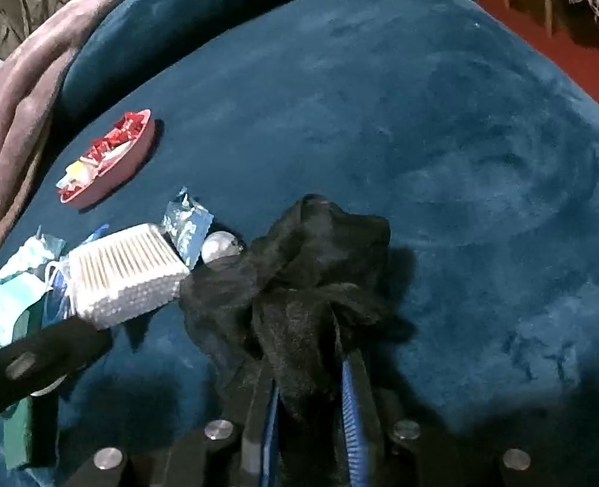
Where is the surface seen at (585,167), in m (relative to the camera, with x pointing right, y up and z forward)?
(0.142, 0.042, 0.137)

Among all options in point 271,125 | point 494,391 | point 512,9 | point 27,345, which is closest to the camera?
point 27,345

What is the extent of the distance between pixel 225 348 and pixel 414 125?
0.169 m

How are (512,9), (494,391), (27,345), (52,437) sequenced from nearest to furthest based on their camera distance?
(27,345)
(494,391)
(52,437)
(512,9)

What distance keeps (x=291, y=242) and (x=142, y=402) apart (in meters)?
0.128

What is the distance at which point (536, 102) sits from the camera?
0.176m

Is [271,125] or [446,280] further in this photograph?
[271,125]

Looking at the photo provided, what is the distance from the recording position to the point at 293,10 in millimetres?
484

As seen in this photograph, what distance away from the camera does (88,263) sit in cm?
20.4

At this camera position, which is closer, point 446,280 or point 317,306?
point 317,306

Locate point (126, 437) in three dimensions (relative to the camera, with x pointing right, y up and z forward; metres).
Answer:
(-0.098, -0.105, 0.164)

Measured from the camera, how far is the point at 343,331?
11.7 cm

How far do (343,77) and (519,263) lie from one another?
0.222 meters

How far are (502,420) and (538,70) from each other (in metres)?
0.230

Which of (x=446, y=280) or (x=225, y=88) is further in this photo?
(x=225, y=88)

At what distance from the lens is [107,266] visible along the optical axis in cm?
20.2

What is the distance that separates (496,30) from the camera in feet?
0.812

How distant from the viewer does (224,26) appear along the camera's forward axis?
54.3 cm

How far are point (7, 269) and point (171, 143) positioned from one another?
0.207 metres

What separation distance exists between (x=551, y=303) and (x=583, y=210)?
5.1cm

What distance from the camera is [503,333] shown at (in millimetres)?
118

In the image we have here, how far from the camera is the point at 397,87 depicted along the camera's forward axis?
0.242m

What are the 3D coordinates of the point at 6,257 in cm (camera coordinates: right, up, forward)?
(-49.4, -1.0, 46.4)
